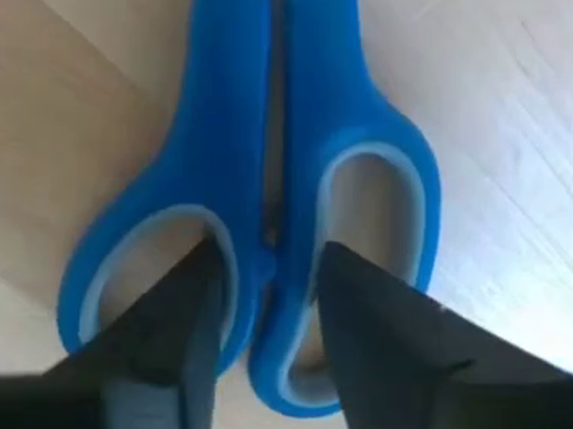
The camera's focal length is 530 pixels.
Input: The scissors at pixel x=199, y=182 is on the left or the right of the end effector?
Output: left
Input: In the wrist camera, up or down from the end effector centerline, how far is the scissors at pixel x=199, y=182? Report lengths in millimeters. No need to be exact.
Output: up: 22
